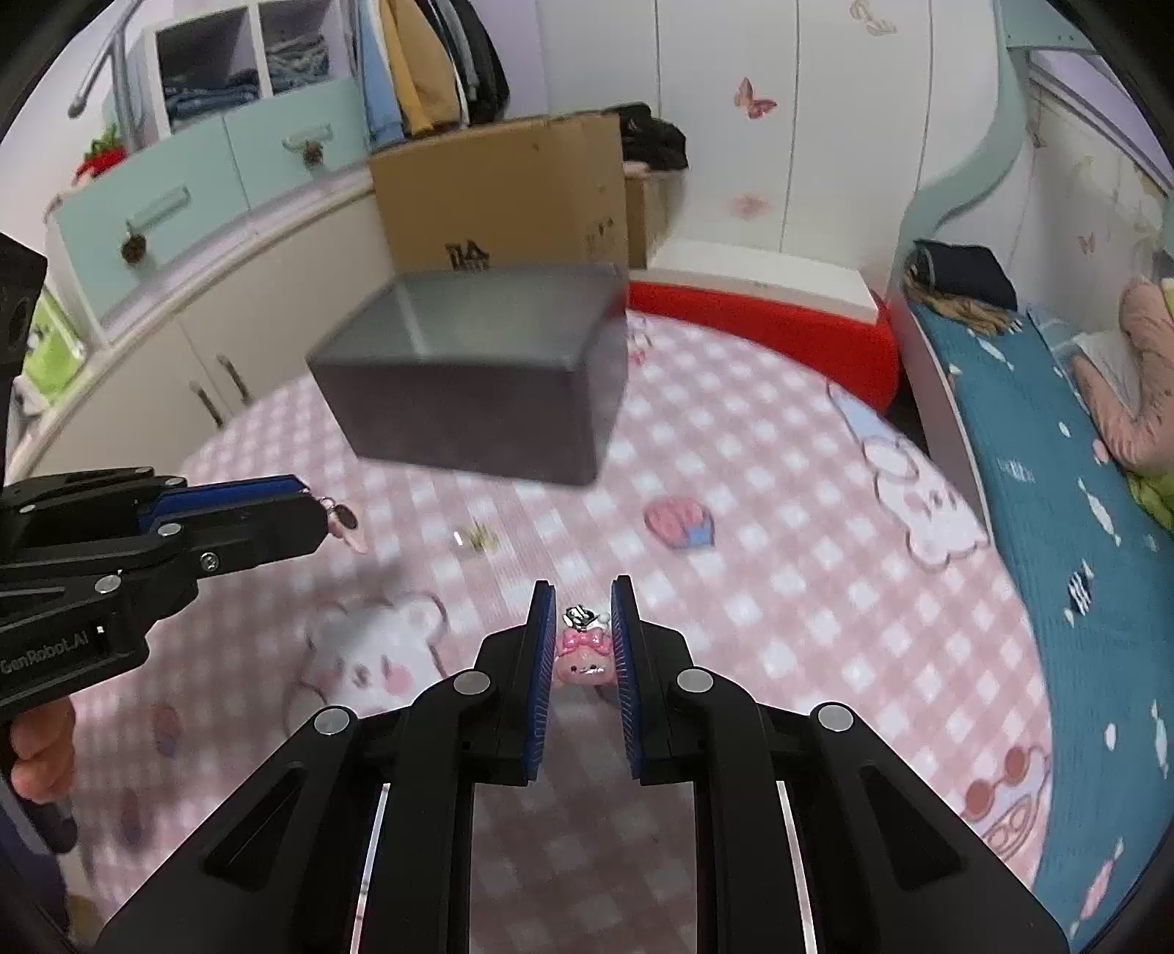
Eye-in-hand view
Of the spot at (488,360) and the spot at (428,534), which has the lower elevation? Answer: spot at (428,534)
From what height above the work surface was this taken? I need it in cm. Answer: 16.0
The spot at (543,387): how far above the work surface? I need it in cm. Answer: 5.7
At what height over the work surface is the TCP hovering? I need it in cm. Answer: 3.8
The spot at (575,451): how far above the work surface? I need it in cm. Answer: 2.4
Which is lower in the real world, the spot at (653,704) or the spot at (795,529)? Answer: spot at (795,529)
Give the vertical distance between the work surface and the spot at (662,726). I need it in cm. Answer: 7.7
